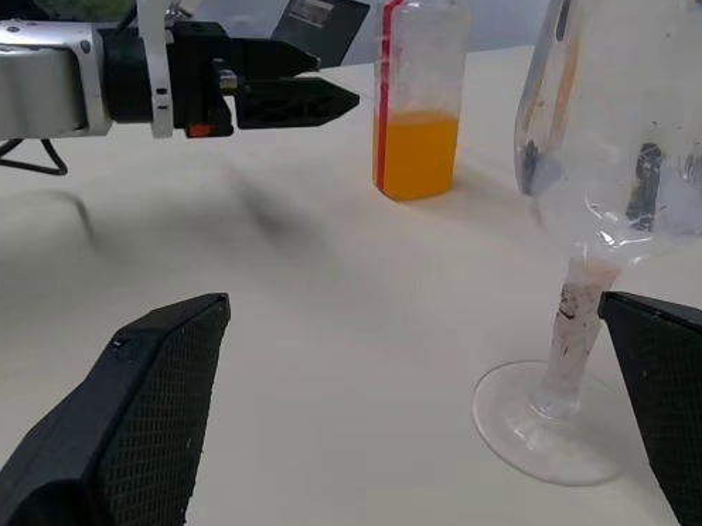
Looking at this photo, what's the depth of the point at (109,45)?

31.0 cm

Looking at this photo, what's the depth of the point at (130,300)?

30.6 cm

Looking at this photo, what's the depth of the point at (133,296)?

31.0 cm

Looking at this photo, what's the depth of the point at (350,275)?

33.0 cm

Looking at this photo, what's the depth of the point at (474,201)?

41.8 cm

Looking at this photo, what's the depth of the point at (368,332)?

28.3 cm

